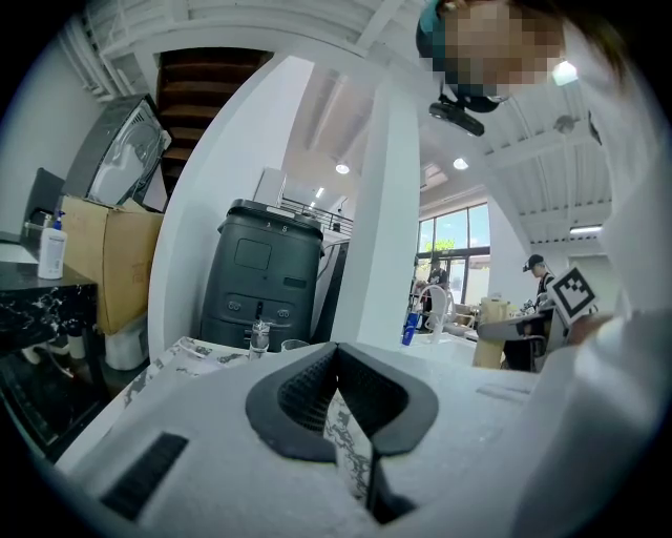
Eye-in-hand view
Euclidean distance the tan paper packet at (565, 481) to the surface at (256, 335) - Not in frame.
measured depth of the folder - Can't see any folder.
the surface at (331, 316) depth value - 1004 mm.
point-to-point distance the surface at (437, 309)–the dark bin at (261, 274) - 1992 mm.
